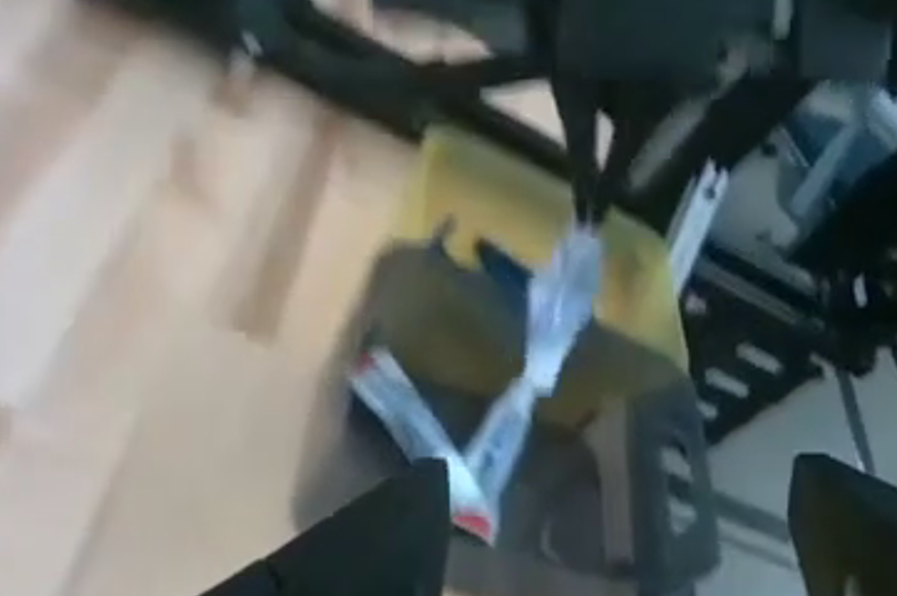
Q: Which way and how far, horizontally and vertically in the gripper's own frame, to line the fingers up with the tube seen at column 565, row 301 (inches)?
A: 0.3 in to the left and 2.1 in down
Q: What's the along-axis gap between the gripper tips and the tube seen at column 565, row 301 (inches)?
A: 9.8 in
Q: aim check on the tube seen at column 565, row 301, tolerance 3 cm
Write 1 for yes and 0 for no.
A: 0
